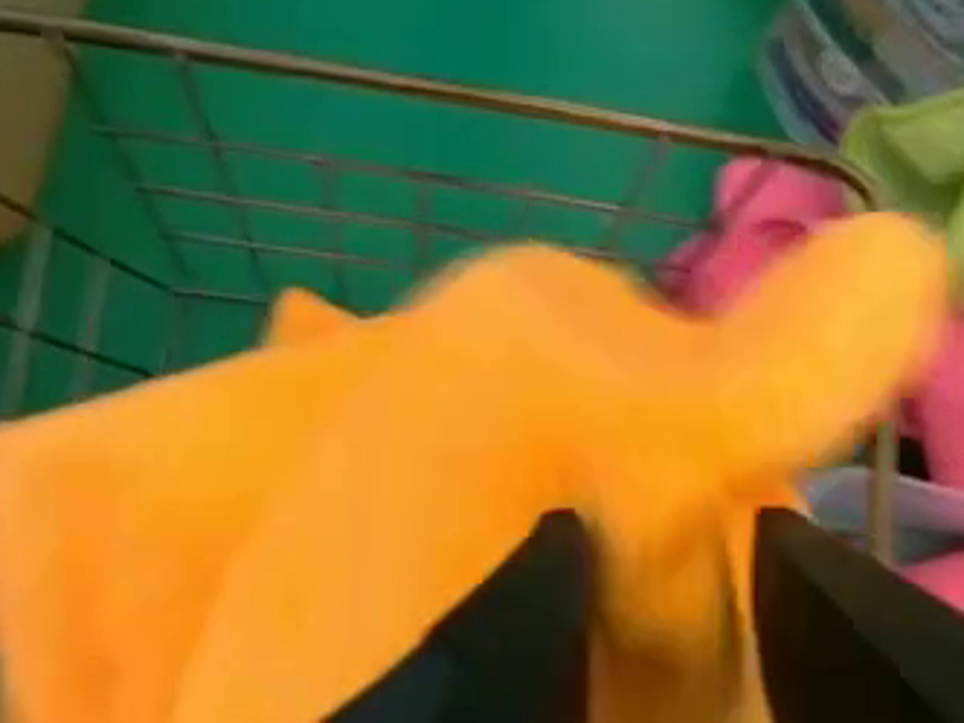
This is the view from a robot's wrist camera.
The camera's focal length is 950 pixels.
the orange towel at pixel (140, 521) L/R of the fingertips ... Left
the orange towel at pixel (140, 521) distance along gripper axis ... 0.093 metres
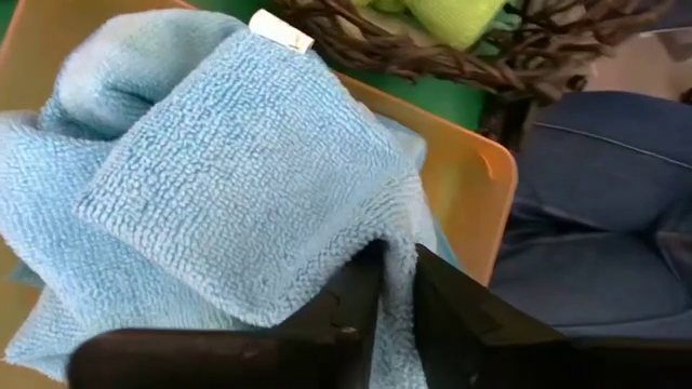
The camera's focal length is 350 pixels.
the bright blue microfiber towel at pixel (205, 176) L/R of the fingertips ... Left
the tan bin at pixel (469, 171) distance along gripper axis ... 0.132 metres
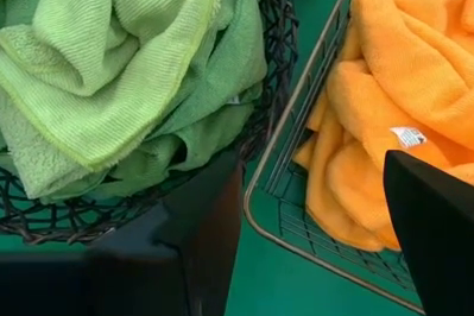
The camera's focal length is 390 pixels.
the orange microfiber towel at pixel (443, 93) L/R of the fingertips ... Right
the orange microfiber towel at pixel (443, 93) distance along gripper axis ... 0.181 metres
